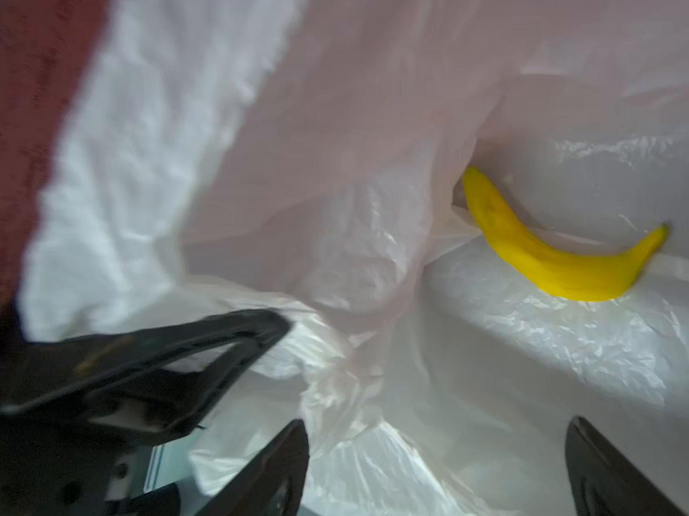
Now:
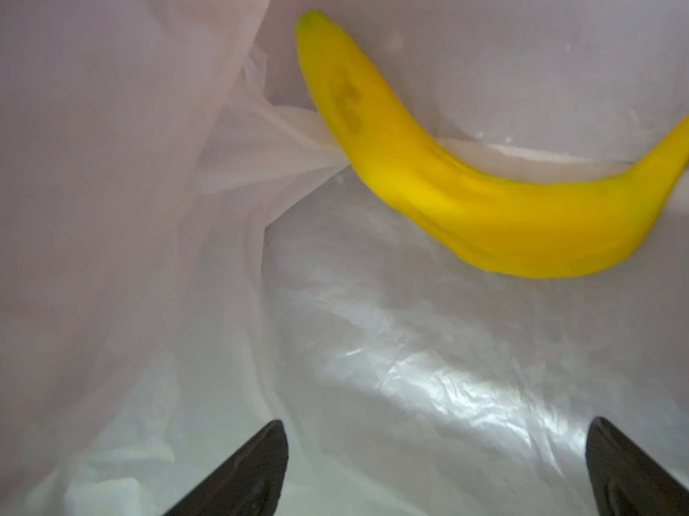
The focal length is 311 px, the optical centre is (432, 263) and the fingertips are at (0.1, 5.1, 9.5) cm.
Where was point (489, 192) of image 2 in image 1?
[556, 257]
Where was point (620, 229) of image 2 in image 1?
[619, 279]
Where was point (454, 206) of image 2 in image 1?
[538, 263]
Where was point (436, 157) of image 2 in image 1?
[529, 238]
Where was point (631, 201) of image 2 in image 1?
[626, 267]
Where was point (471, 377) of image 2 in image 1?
[540, 357]
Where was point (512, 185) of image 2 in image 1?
[568, 254]
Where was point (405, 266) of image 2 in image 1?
[506, 292]
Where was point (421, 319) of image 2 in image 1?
[512, 322]
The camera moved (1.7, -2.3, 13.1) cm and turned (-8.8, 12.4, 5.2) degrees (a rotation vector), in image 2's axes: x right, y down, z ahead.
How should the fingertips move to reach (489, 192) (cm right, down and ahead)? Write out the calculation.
Match in image 1: (556, 257)
Lens distortion: small, but non-square pixels can throw off triangulation
Depth by eye: about 11.1 cm
Right of the camera = (x - centre x) * depth / focal length = (489 - 432) * 11.1 / 311 = 2.0 cm
Down from the camera = (y - centre y) * depth / focal length = (192 - 263) * 11.1 / 311 = -2.5 cm
Offset = (right, down, depth) - fingertips = (2.0, -2.5, 11.1) - (0.1, 5.1, 9.5) = (1.9, -7.6, 1.6) cm
Would closing now pinch that exact spot? no
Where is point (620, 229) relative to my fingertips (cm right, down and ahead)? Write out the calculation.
Match in image 1: (619, 279)
Lens distortion: small
Corrected for the turn = (619, 279) rotated by (8.8, -12.4, -5.2) degrees = (536, 219)
Disparity in x = 536 - 620 = -84 px
Pixels from centre = 536 - 432 = 104 px
Depth = (focal length * move right - pixels from centre * move ahead) / disparity = (311 * 1.7 - 104 * 13.1) / (-84) = (528.7 - 1362.4) / (-84) = -833.7 / (-84) = 9.9 cm
Right of the camera = (x - centre x) * depth / focal length = (620 - 432) * 9.9 / 311 = 6.0 cm
Down from the camera = (y - centre y) * depth / focal length = (229 - 263) * 9.9 / 311 = -1.1 cm
Offset = (right, down, depth) - fingertips = (6.0, -1.1, 9.9) - (0.1, 5.1, 9.5) = (5.9, -6.2, 0.4) cm
Would closing now pinch that exact spot? no
